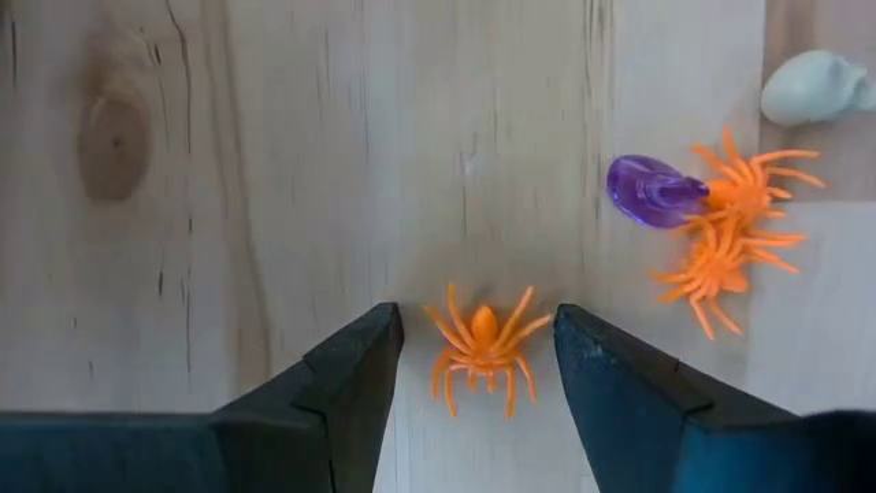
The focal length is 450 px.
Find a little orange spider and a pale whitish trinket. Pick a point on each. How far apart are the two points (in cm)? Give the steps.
Little orange spider: pixel (482, 341), depth: about 10.7 cm
Pale whitish trinket: pixel (815, 86), depth: about 9.3 cm
Offset across the image: about 8.9 cm
Depth offset = 10.7 - 9.3 = 1.4 cm
Straight-line distance = sqrt(offset across the image^2 + depth offset^2) = sqrt(8.9^2 + 1.4^2) = 9.0 cm
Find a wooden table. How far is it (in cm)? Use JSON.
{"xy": [274, 163], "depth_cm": 10.1}
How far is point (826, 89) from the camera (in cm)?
9.2
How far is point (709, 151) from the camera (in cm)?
10.5
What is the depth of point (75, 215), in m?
0.100
